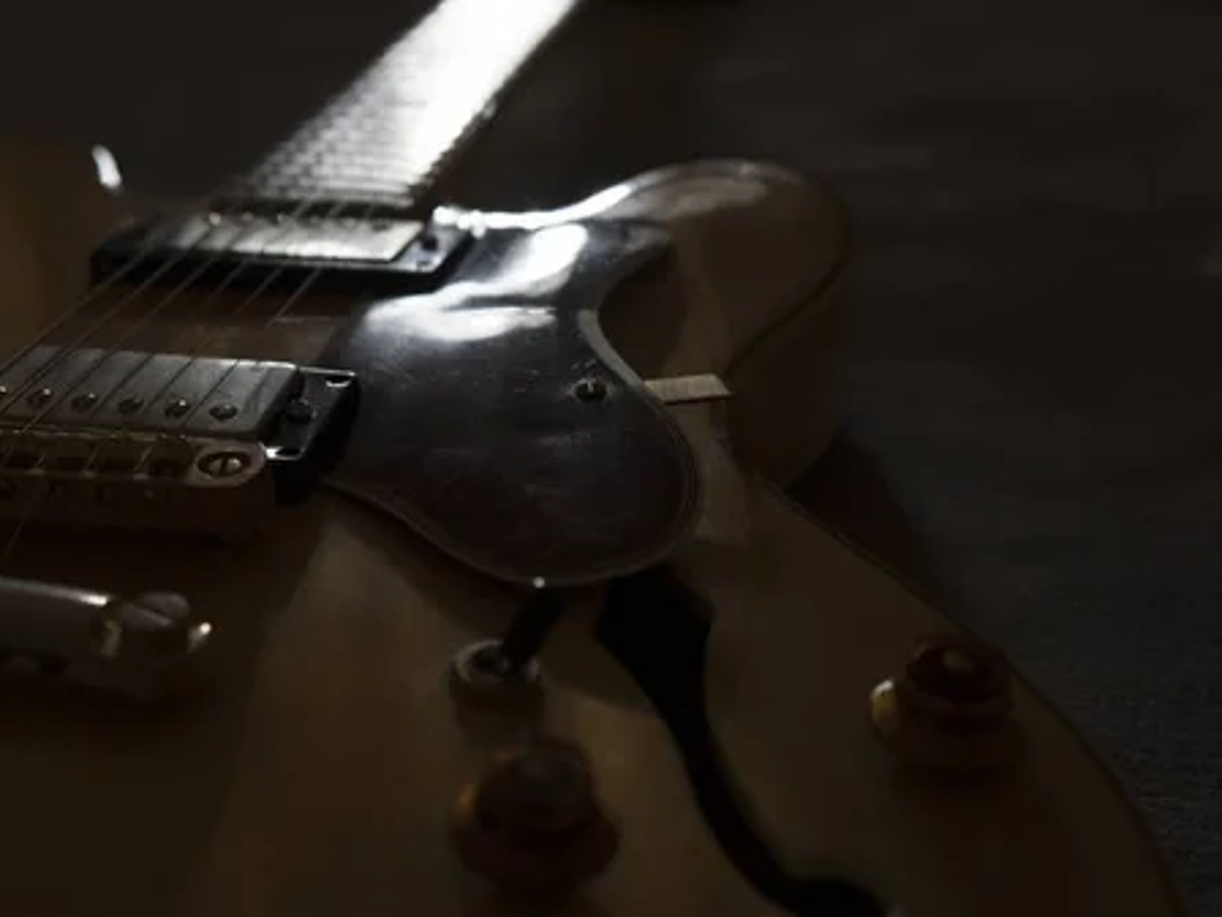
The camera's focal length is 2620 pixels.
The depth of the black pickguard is 21.6 inches.
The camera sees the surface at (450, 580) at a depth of 20.0 inches.
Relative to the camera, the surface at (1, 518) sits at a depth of 20.9 inches.
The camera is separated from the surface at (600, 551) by 20.0 inches.
